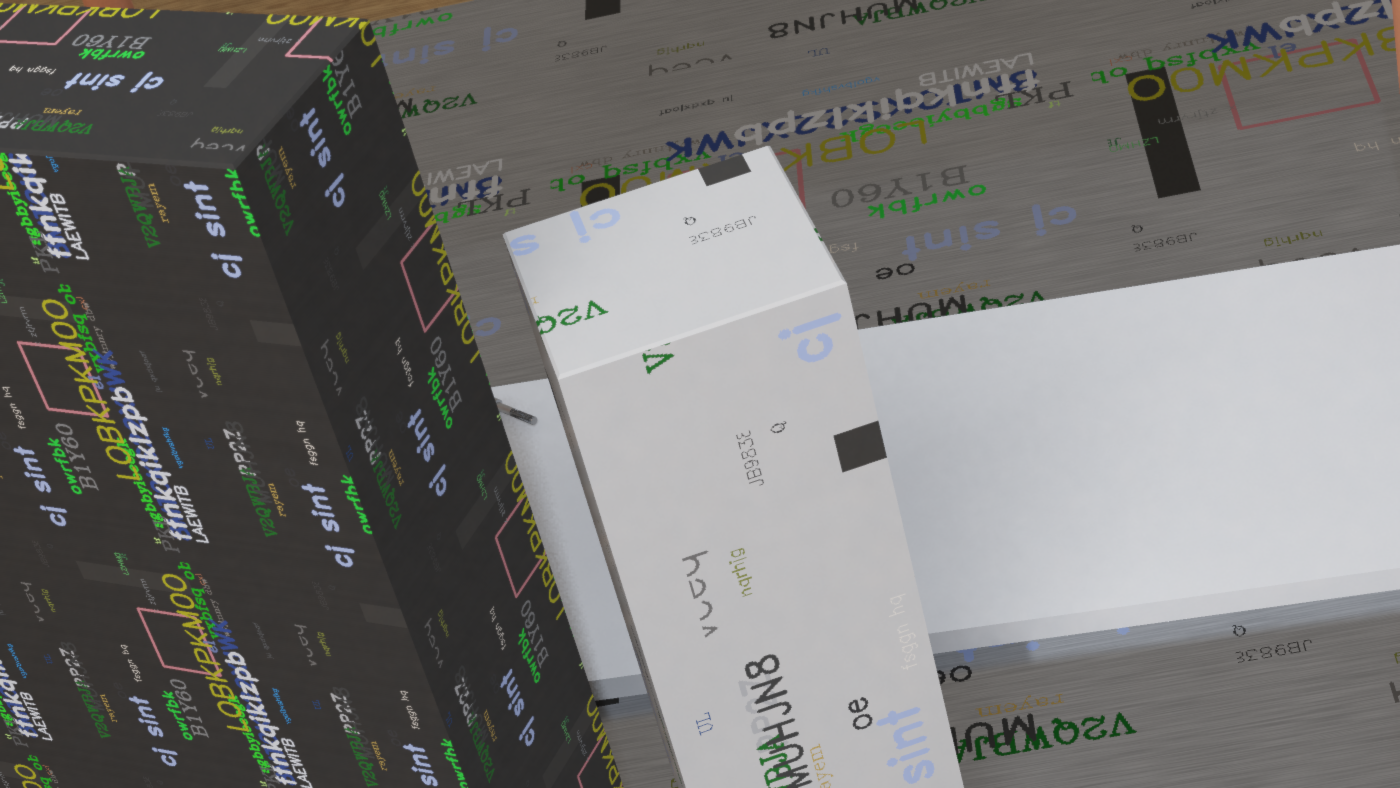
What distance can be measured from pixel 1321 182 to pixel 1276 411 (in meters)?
0.134

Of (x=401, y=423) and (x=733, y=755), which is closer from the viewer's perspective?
(x=401, y=423)

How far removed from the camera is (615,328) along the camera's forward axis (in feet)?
2.240

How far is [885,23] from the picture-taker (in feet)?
3.744

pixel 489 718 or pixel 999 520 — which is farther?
pixel 999 520

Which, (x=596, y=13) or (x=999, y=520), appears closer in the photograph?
(x=999, y=520)

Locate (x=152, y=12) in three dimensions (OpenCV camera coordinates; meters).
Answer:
(-0.119, -0.083, 0.634)

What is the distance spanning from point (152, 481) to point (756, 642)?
16.4 cm

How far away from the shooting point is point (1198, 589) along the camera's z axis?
83.6 cm

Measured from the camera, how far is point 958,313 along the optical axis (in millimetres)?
980

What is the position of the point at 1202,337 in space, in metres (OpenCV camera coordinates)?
(0.160, -0.018, 0.928)

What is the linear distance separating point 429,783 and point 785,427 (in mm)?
119

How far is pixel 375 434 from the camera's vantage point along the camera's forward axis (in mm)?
628

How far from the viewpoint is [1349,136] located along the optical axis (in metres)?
1.012

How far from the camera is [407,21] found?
1.229 meters

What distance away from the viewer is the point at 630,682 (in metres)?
0.862

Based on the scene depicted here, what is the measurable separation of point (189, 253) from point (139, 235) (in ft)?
0.039
